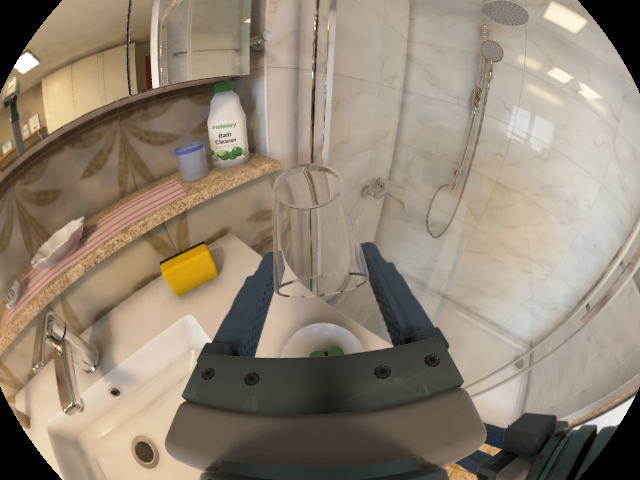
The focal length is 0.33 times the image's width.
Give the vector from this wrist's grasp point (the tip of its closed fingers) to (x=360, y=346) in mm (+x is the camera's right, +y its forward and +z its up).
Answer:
(52, 77, -123)

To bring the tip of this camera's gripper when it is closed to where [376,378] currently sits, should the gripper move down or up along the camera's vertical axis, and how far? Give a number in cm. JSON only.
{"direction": "down", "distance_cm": 2.4}

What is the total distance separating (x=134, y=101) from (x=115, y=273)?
1.138 feet

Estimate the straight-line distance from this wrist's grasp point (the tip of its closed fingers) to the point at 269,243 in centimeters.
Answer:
43.0

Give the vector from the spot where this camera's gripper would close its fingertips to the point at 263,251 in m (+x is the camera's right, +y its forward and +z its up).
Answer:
(-0.155, 0.400, -0.018)

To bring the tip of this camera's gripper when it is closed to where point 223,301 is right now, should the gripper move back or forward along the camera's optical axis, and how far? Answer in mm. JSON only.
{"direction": "forward", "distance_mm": 139}

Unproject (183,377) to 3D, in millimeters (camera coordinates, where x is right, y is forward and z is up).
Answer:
(-241, 265, -243)

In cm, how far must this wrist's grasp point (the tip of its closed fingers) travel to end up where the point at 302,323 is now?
16.4

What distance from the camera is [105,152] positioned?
0.249 meters

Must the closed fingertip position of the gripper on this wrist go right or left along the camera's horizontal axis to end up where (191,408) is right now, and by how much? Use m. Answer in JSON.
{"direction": "left", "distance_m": 0.035}

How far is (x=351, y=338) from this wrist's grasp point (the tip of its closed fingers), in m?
0.153

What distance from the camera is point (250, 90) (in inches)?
15.51

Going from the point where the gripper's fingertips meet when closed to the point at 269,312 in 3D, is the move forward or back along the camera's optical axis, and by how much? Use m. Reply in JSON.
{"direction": "forward", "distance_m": 0.132}

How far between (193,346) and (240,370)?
1.130 feet

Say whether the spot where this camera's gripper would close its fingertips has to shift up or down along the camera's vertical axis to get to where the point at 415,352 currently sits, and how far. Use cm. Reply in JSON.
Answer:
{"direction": "down", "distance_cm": 2.0}

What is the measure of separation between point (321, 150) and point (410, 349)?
0.509 m

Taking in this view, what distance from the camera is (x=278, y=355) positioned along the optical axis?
248mm

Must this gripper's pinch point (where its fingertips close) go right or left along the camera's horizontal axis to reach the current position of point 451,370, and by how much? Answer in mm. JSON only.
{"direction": "right", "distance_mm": 37}

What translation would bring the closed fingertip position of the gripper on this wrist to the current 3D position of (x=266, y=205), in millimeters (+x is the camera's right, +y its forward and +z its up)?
(-130, 335, 98)

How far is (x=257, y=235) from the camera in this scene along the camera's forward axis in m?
0.523
